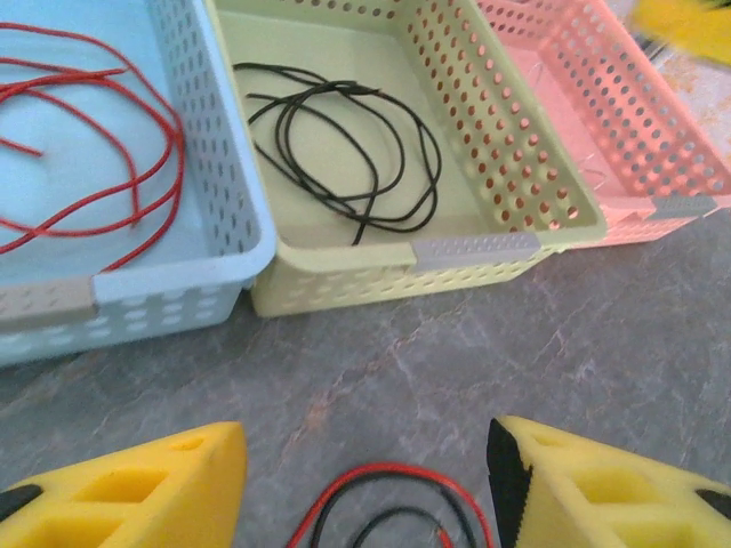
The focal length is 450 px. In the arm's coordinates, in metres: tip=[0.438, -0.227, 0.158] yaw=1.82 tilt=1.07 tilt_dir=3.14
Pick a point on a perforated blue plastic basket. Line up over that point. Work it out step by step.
Perforated blue plastic basket: pixel (62, 307)
Going straight down, the gripper lands at: (242, 502)
Offset right in the image ≈ -0.077 m
Offset up in the image ≈ 0.043 m
Image right, in the arm's axes = (cos(yaw), sin(yaw)) = (cos(1.82), sin(1.82)) = (-0.247, 0.969)
Image up, in the arm's axes = (-sin(yaw), cos(yaw)) = (-0.969, -0.247)
Move = offset right · image right + offset up · image up = -0.077 · (-0.247, 0.969) + 0.043 · (-0.969, -0.247) = (-0.023, -0.085) m
Target = tip + move = (0.438, -0.227) + (-0.023, -0.085) = (0.415, -0.312) m
Distance to move = √((-0.023)² + (-0.085)²) = 0.088 m
Lined up before the move (within 0.02 m)? 0.088 ≥ 0.02, so no
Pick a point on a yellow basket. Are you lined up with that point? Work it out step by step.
Yellow basket: pixel (516, 206)
Going straight down, the gripper lands at: (242, 502)
Offset right in the image ≈ 0.161 m
Offset up in the image ≈ 0.194 m
Image right, in the arm's axes = (cos(yaw), sin(yaw)) = (cos(1.82), sin(1.82)) = (-0.247, 0.969)
Image up, in the arm's axes = (-sin(yaw), cos(yaw)) = (-0.969, -0.247)
Move = offset right · image right + offset up · image up = 0.161 · (-0.247, 0.969) + 0.194 · (-0.969, -0.247) = (-0.228, 0.108) m
Target = tip + move = (0.438, -0.227) + (-0.228, 0.108) = (0.210, -0.119) m
Distance to move = √((-0.228)² + 0.108²) = 0.252 m
Lined up (within 0.02 m)? 0.252 ≥ 0.02, so no
